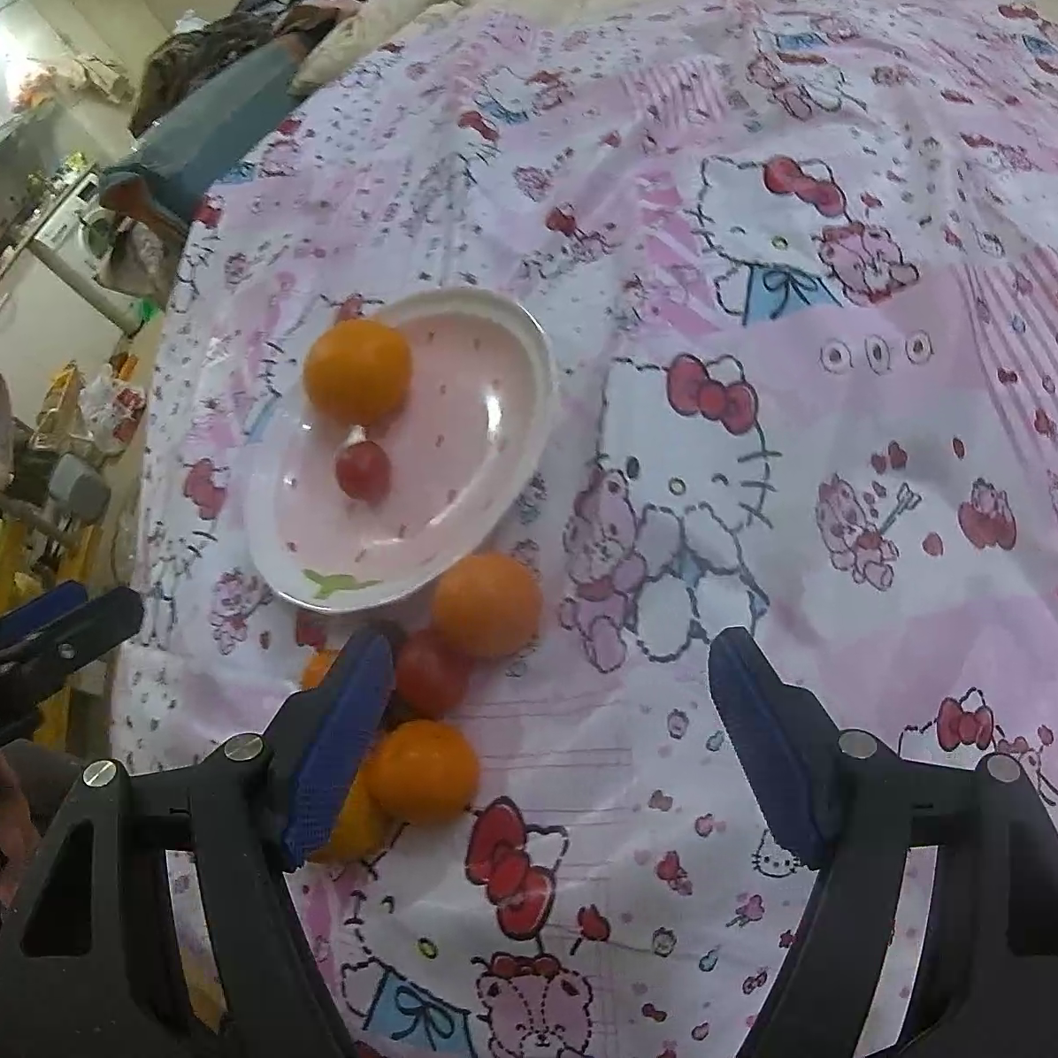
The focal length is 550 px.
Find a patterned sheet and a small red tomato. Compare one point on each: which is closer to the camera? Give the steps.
Patterned sheet: at (908, 321), depth ~ 20.1 cm
Small red tomato: at (362, 464), depth ~ 27.0 cm
Depths: 20.1 < 27.0
Closer: patterned sheet
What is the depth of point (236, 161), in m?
0.482
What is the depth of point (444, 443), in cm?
28.6
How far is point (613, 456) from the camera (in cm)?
22.7
